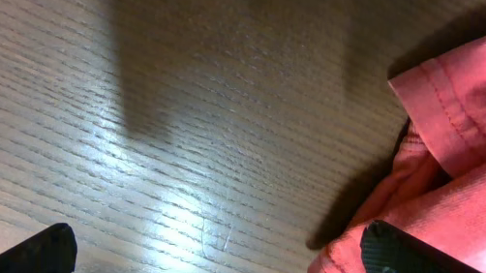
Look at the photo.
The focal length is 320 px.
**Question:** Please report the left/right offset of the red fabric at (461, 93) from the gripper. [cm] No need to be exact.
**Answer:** Looks like 10 cm right.

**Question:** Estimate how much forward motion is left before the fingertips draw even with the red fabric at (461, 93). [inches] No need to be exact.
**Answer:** Still 2 in.

